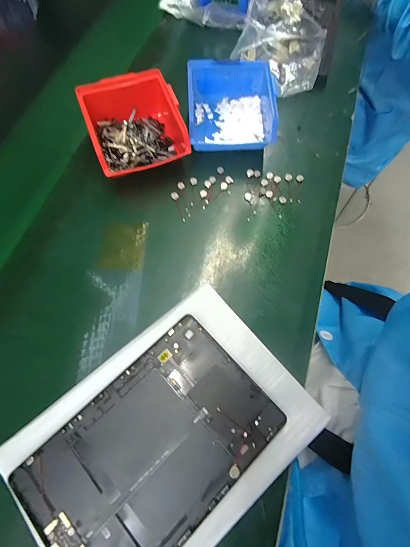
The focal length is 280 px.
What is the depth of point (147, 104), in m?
0.371
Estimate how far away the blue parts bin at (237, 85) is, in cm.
42.6
